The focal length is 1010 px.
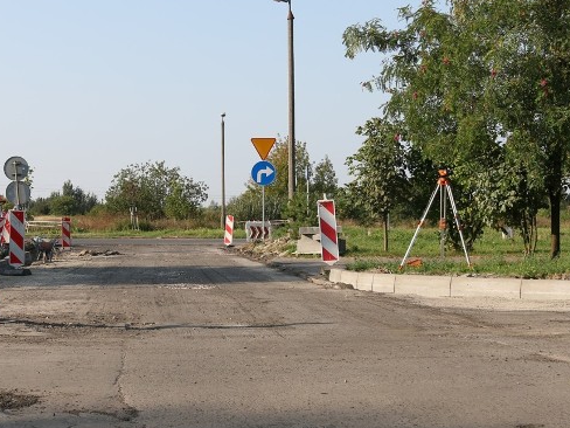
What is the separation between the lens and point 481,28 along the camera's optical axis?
69.2 ft

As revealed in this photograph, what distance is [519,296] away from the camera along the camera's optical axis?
53.6 ft

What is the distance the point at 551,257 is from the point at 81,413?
1704 cm

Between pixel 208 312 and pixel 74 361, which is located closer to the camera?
pixel 74 361

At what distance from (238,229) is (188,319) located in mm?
53115

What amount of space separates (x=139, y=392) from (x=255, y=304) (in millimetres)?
7615

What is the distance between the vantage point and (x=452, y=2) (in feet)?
76.6

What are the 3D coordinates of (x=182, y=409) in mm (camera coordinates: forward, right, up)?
(6873, -698, -1338)

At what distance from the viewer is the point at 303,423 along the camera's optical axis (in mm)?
6479

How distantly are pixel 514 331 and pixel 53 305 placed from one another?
271 inches

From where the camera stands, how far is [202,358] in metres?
9.35

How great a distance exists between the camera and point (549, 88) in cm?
2076

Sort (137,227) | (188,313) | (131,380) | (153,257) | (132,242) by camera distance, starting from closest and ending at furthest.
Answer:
(131,380) → (188,313) → (153,257) → (132,242) → (137,227)

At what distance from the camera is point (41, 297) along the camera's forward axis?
54.4 feet

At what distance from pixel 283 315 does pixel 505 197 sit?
14202mm

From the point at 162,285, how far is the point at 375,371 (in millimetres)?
11104

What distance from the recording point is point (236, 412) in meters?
6.82

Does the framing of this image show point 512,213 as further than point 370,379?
Yes

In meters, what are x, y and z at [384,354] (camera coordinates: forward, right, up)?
(9.64, 0.94, -1.33)

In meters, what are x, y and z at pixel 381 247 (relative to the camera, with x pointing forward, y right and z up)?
(34.51, 3.23, -1.13)

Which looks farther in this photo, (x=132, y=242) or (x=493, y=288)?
(x=132, y=242)

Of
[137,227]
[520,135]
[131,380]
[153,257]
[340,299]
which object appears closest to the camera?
[131,380]

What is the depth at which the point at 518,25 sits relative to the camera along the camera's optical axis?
68.0 ft
